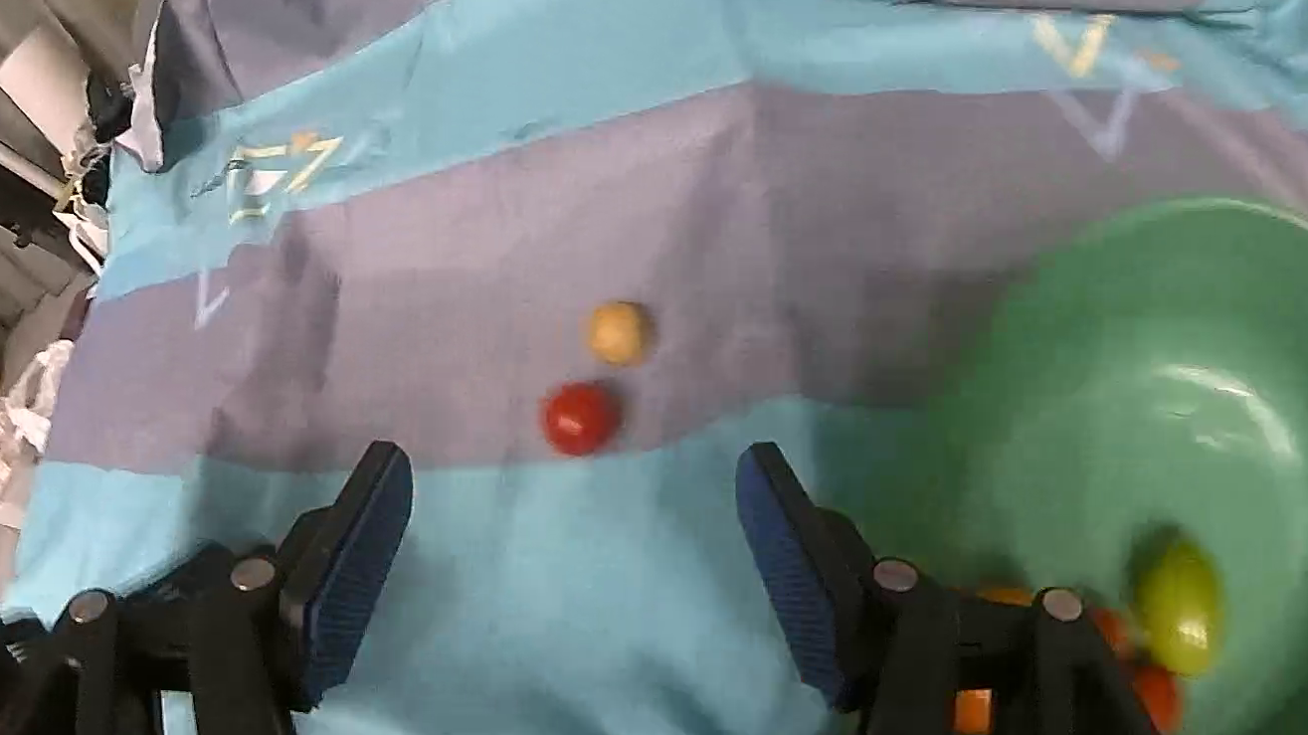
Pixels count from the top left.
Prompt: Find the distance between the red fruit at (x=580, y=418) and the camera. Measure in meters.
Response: That's 0.228 meters.

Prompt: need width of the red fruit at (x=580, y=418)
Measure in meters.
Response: 0.030 meters or so.

